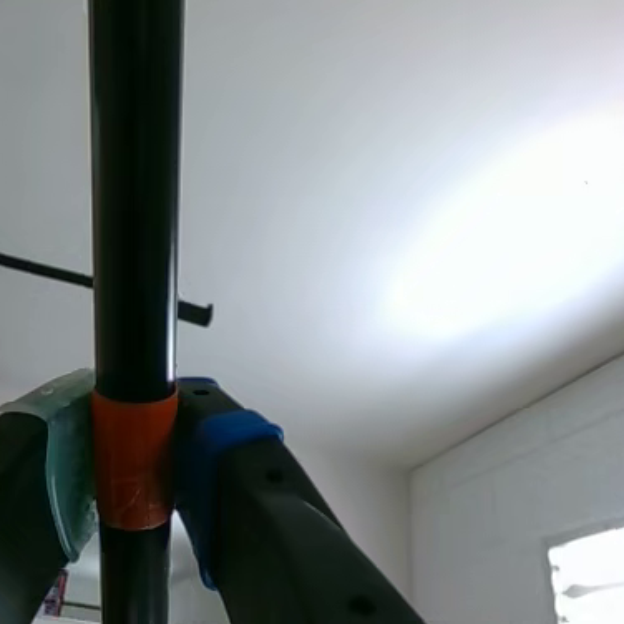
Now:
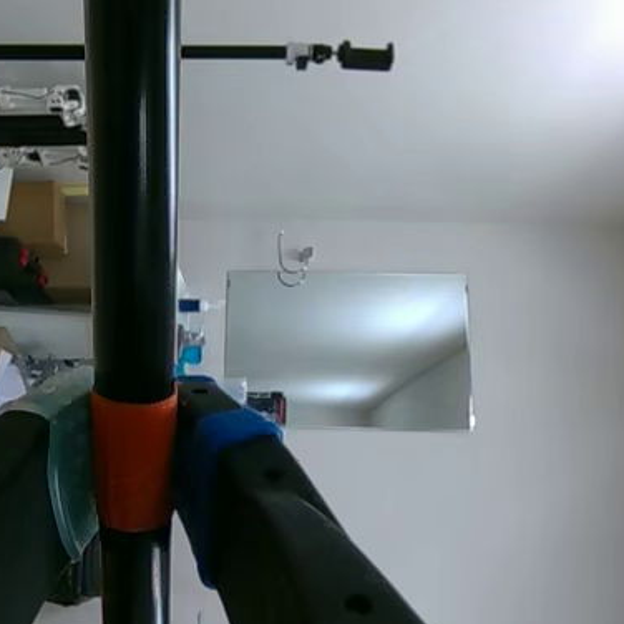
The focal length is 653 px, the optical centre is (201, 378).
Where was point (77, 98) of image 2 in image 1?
out of view
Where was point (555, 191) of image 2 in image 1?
[337, 429]
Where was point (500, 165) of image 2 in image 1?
[295, 398]
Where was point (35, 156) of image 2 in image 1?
out of view
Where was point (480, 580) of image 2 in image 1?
out of view
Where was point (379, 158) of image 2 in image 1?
hidden
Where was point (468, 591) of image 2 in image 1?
out of view
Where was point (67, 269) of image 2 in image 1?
out of view
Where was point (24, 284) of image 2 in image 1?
out of view
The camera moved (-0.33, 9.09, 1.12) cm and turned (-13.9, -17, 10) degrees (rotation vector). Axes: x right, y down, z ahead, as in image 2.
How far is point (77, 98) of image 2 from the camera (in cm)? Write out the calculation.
Same point in image 1: out of view, so can't triangulate
Depth by eye ~ 149.8 cm
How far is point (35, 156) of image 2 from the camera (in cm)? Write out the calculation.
Same point in image 1: out of view, so can't triangulate
Depth by eye ~ 172.5 cm
